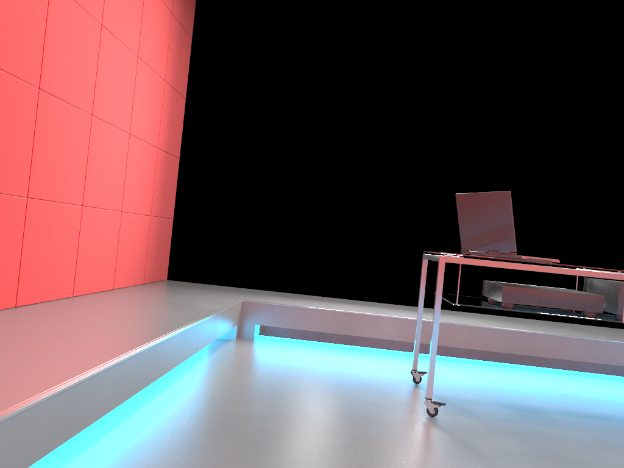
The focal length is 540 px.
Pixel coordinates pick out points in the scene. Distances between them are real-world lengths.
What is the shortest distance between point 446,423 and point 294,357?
3.79ft

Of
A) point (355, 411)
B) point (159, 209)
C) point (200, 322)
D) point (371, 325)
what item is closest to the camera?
point (355, 411)

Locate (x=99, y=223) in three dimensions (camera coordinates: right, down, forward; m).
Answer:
(-1.24, -0.06, 3.16)

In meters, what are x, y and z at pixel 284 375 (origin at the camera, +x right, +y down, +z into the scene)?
(-0.14, 0.71, 2.70)

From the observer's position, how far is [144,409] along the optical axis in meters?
2.00

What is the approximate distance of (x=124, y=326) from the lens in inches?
88.5

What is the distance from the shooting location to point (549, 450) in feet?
6.57

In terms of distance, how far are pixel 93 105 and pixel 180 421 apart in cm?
187

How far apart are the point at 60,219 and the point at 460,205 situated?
78.2 inches

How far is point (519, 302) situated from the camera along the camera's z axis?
7.86 feet

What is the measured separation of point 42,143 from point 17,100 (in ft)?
0.85

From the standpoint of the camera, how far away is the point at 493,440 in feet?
6.72

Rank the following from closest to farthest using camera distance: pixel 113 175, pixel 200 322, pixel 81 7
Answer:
pixel 200 322 → pixel 81 7 → pixel 113 175

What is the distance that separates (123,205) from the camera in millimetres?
3466

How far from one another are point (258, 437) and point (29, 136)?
167cm

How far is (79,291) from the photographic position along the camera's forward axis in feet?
9.88

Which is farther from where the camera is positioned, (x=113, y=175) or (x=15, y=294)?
(x=113, y=175)

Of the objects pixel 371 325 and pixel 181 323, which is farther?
pixel 371 325

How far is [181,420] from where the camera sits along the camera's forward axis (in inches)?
75.9

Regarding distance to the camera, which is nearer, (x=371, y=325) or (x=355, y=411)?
(x=355, y=411)

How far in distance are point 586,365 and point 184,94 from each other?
3.60 metres

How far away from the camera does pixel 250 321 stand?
356 centimetres

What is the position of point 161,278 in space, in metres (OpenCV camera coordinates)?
(-1.20, 0.35, 4.29)
